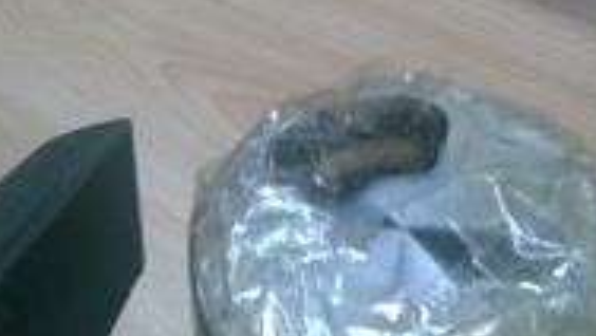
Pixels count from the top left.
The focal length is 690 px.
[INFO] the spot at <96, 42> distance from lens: 34 cm
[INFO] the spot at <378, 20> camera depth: 34 cm
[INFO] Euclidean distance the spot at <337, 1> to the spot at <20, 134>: 16 cm
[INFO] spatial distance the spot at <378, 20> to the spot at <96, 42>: 14 cm
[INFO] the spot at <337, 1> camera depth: 35 cm
